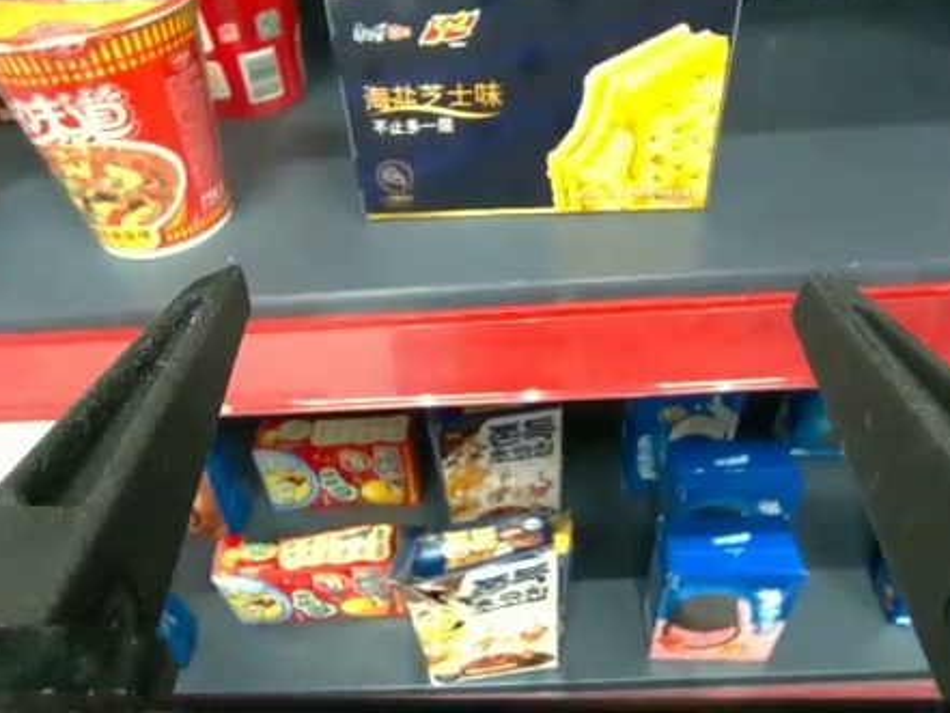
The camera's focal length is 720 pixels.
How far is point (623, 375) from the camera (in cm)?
29.6
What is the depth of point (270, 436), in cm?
64.6
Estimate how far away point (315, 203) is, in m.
0.349
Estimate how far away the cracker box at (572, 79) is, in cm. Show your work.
Physical size ~ 15.7 cm
Opposite edges: (339, 79), (729, 79)
Size in the image = 729 - 339 = 390 px
Distance = focal length * physical size / size in the image = 720 * 15.7 / 390 = 29.0 cm
